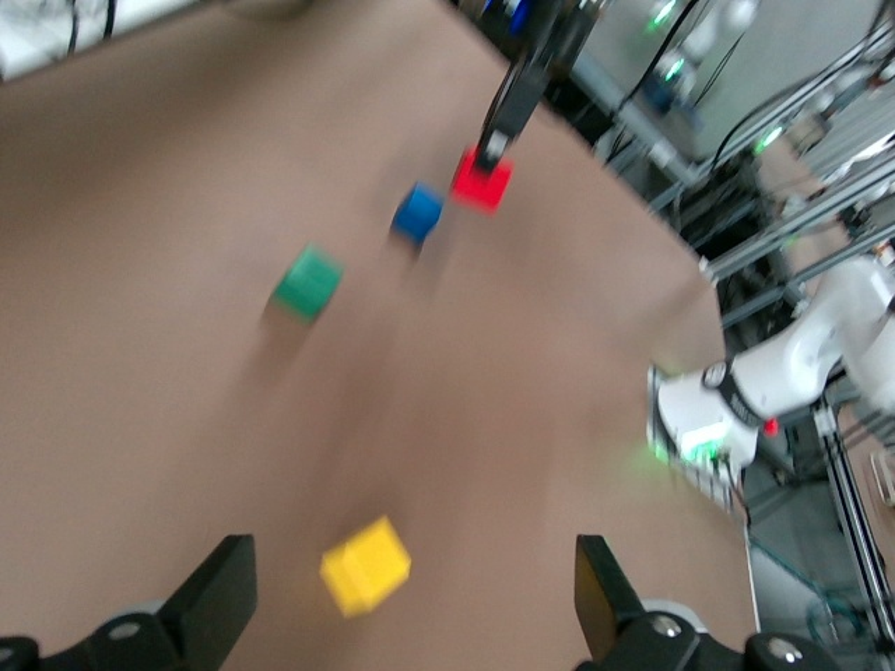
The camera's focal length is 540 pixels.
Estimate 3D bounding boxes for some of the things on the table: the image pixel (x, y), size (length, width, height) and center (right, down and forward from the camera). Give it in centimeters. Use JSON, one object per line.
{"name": "yellow cube", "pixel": [358, 573], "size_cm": [6.1, 5.0, 5.3], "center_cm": [-7.5, 20.7, 47.6]}
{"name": "green cube", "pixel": [311, 283], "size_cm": [5.1, 5.1, 5.6], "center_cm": [-15.2, -5.3, 59.0]}

